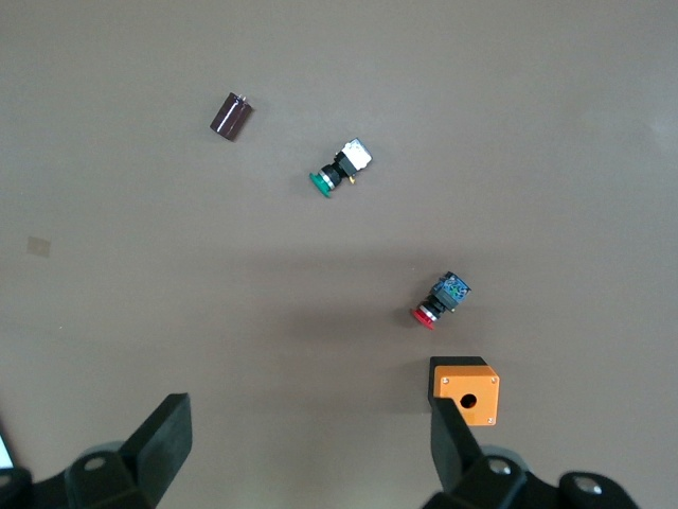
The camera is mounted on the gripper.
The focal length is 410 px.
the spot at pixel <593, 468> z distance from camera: 62 cm
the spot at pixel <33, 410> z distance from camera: 59 cm
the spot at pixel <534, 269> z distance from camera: 57 cm
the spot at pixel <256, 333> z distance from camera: 58 cm
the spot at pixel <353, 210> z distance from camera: 55 cm
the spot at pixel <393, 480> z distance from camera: 62 cm
